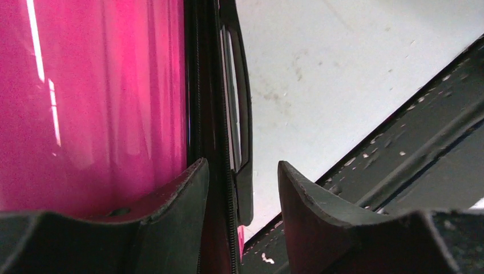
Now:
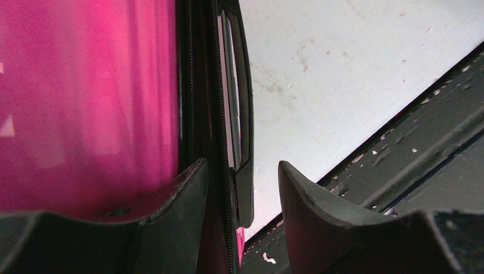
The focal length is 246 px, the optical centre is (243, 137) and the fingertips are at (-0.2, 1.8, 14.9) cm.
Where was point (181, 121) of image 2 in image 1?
[189, 124]
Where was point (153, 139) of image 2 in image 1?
[164, 141]
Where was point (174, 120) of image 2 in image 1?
[182, 125]
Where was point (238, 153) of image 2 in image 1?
[238, 156]
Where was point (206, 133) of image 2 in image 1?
[210, 137]
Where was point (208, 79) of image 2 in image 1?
[212, 88]
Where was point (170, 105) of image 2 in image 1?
[181, 110]
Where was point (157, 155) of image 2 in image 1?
[167, 156]
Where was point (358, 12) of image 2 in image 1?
[347, 27]
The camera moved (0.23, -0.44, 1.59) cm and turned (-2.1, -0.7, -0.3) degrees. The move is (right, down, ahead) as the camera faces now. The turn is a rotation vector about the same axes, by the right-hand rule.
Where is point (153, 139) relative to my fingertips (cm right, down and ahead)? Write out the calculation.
Same point in image 1: (164, 141)
Lens distortion: small
Corrected for the turn = (164, 141) rotated by (2.1, 0.7, 0.3) degrees = (167, 132)
Disparity in x = 167 - 153 = 14 px
Pixels from centre = 167 - 243 = -76 px
Depth = (focal length × move right - pixels from centre × move ahead) / disparity = (246 × 0.23 - (-76) × 1.59) / 14 = (56.58 - (-120.84)) / 14 = 177.42 / 14 = 12.7 cm
Right of the camera = (x - centre x) × depth / focal length = (153 - 243) × 12.7 / 246 = -4.6 cm
Down from the camera = (y - centre y) × depth / focal length = (139 - 137) × 12.7 / 246 = 0.1 cm
From the fingertips = (right, down, depth) - fingertips = (-4.6, 0.1, 12.7) - (-0.2, 1.8, 14.9) = (-4.4, -1.7, -2.2) cm
Between the fingers? no
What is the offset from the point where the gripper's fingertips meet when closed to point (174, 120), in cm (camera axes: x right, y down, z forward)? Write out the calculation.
Same point in image 1: (182, 125)
Lens distortion: small
Corrected for the turn = (182, 125) rotated by (2.1, 0.7, 0.3) degrees = (185, 116)
Disparity in x = 185 - 174 = 11 px
Pixels from centre = 185 - 243 = -58 px
Depth = (focal length × move right - pixels from centre × move ahead) / disparity = (246 × 0.23 - (-58) × 1.59) / 11 = (56.58 - (-92.22)) / 11 = 148.8 / 11 = 13.5 cm
Right of the camera = (x - centre x) × depth / focal length = (174 - 243) × 13.5 / 246 = -3.8 cm
Down from the camera = (y - centre y) × depth / focal length = (120 - 137) × 13.5 / 246 = -0.9 cm
From the fingertips = (right, down, depth) - fingertips = (-3.8, -0.9, 13.5) - (-0.2, 1.8, 14.9) = (-3.6, -2.7, -1.4) cm
Between the fingers? no
